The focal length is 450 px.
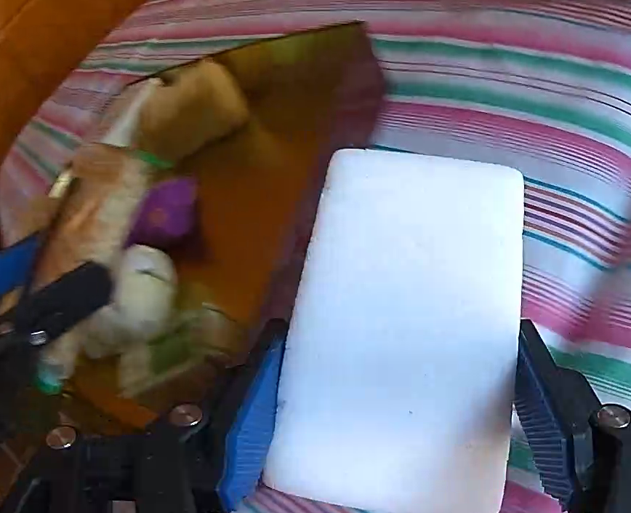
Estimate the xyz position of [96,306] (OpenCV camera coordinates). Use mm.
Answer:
(-88, 21, 163)

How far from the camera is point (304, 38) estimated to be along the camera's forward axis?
0.929 feet

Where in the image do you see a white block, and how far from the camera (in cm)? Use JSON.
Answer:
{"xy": [408, 334], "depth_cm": 10.5}

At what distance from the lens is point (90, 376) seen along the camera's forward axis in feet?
0.926

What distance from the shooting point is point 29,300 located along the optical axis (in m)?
0.141

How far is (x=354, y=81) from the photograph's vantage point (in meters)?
0.236

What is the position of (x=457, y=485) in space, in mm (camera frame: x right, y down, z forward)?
(30, 54, 90)

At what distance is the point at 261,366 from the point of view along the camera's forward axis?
0.331ft

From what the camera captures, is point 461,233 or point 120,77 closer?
point 461,233

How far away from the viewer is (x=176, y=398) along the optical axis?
0.706ft

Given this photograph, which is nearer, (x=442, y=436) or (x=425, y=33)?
(x=442, y=436)

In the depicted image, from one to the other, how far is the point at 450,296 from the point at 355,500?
55mm

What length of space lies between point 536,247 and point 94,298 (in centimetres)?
19.4

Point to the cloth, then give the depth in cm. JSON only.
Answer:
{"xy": [619, 152], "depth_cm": 19.6}

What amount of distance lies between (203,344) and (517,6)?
31.4 centimetres

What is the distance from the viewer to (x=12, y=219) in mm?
488

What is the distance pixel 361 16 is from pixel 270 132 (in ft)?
0.478

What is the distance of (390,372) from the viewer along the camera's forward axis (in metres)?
0.102

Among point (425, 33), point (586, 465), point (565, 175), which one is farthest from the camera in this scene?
point (425, 33)
